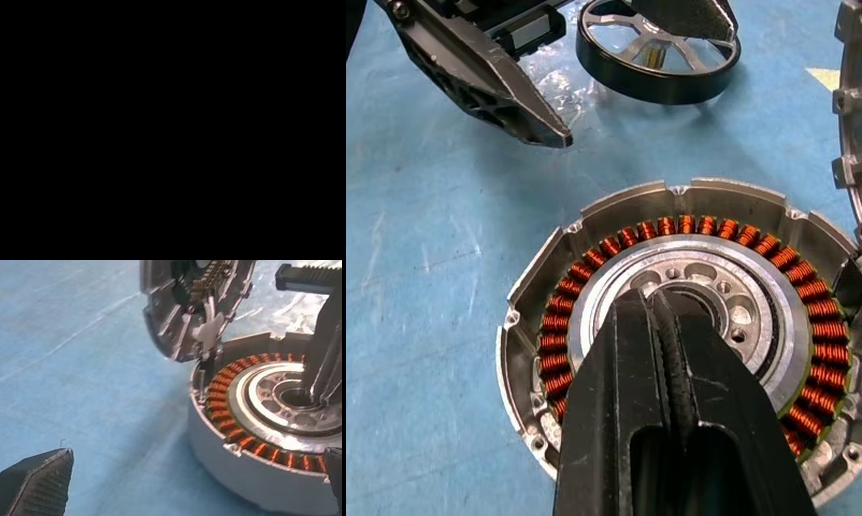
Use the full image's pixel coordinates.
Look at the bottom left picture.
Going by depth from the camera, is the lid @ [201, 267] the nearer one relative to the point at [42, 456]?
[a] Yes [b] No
[b] No

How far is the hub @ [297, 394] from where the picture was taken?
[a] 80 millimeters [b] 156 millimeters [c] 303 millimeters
[b] 156 millimeters

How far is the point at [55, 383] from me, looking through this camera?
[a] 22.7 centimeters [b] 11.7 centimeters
[a] 22.7 centimeters

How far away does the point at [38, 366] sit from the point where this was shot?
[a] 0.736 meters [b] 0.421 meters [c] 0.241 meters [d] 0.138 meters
[c] 0.241 meters

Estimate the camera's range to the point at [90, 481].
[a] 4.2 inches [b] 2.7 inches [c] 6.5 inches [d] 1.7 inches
[c] 6.5 inches

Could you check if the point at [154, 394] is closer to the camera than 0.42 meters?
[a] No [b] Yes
[b] Yes

